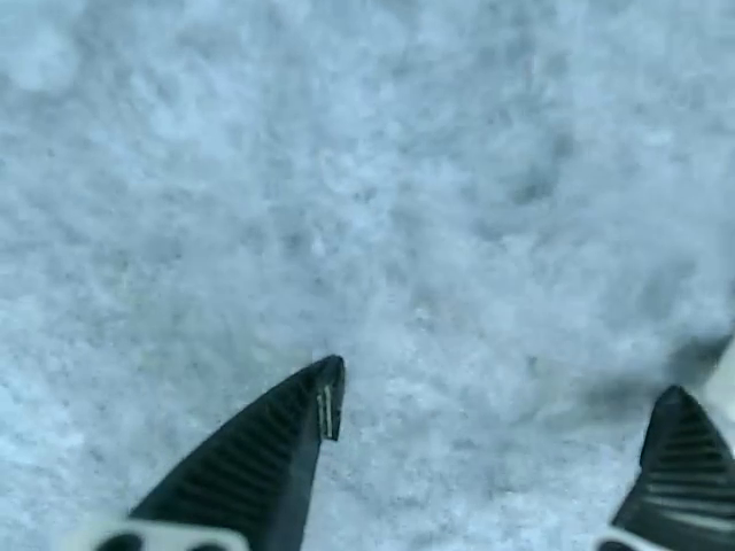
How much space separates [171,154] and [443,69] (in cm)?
5.6

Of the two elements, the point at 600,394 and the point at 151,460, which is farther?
the point at 151,460

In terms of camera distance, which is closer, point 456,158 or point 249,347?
point 456,158

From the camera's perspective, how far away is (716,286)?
10.8 cm

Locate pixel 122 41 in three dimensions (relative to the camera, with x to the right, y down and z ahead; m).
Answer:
(-0.047, -0.043, 0.095)

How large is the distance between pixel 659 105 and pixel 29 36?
11.6 cm

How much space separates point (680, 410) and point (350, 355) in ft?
0.231

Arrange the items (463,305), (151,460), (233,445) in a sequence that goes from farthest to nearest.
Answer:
(151,460) > (463,305) > (233,445)

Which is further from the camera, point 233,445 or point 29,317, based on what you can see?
point 29,317

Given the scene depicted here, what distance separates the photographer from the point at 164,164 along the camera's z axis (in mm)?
106

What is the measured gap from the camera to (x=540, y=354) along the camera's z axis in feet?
0.394

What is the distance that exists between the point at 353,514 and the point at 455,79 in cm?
12.2

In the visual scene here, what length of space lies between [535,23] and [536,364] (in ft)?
0.239

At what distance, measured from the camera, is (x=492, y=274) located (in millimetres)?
111

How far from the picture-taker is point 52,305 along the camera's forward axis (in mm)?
125

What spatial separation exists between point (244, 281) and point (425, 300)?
41mm

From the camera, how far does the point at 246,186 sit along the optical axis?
107 mm

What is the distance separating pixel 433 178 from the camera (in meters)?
0.102

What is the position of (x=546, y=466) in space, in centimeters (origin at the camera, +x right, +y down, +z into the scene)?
(4.3, 5.0, 13.7)

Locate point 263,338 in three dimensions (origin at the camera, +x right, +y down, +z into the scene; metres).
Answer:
(-0.028, 0.015, 0.124)

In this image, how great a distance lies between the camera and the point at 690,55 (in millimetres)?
88

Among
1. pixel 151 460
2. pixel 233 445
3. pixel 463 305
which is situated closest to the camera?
pixel 233 445

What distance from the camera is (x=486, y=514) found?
147 millimetres
